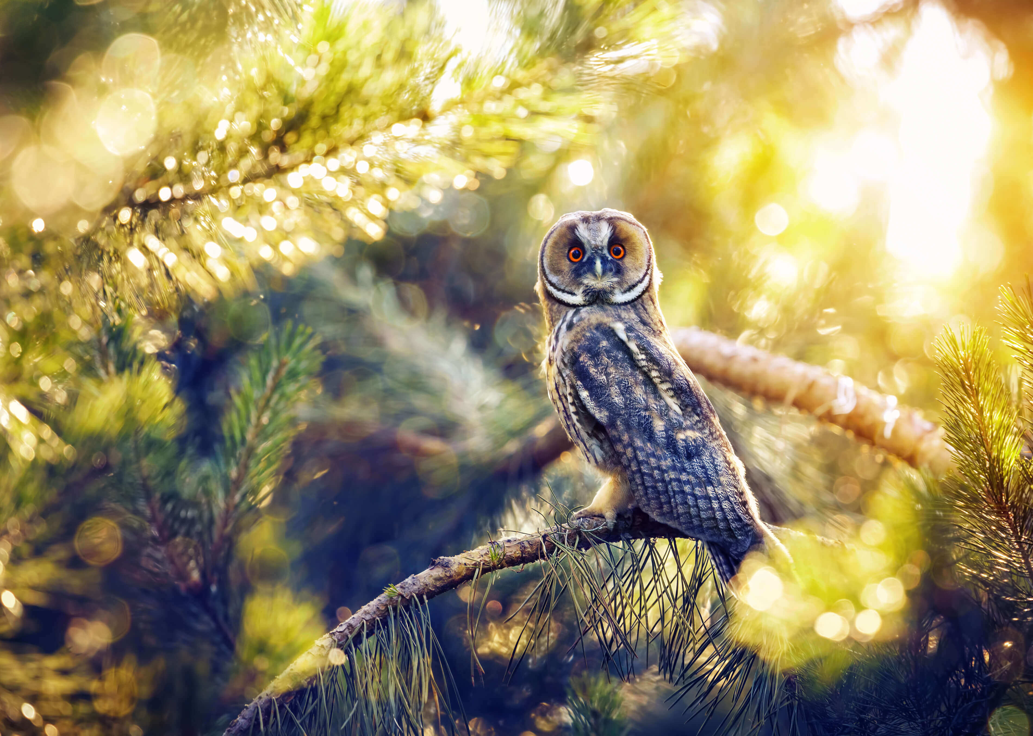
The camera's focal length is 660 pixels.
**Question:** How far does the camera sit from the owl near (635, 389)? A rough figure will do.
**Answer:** 500 millimeters

